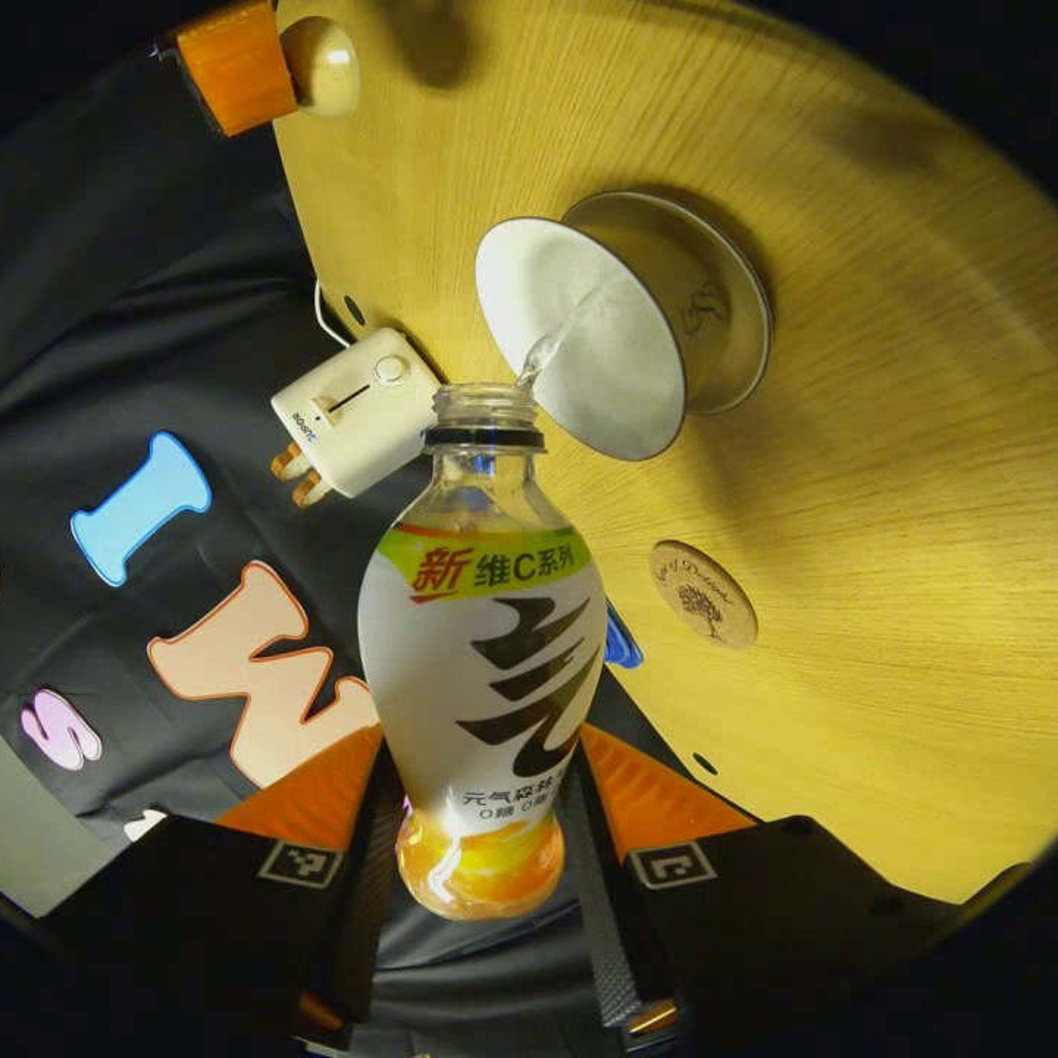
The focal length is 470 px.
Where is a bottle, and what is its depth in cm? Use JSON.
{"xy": [482, 585], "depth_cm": 8.3}
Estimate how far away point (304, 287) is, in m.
0.695
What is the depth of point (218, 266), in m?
0.627
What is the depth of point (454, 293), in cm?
31.0
